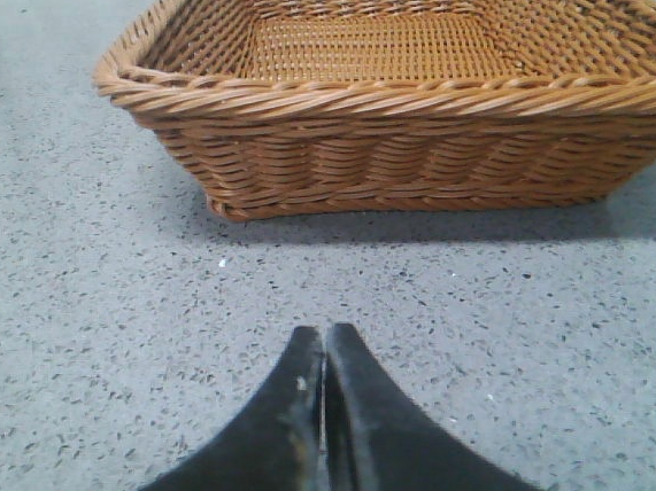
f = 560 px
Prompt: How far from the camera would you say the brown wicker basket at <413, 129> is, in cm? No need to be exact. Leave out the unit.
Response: 19

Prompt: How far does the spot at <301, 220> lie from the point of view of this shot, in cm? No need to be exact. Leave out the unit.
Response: 24

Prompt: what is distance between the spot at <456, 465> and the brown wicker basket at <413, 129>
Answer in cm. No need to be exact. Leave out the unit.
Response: 14

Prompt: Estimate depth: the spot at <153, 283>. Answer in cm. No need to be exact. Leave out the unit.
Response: 21

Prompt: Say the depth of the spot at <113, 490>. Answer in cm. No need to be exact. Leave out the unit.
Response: 15

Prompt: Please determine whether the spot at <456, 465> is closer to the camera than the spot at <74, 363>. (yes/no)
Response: Yes.

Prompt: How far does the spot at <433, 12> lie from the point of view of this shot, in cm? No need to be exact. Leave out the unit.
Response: 45

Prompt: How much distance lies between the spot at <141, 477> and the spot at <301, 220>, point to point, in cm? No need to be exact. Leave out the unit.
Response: 12

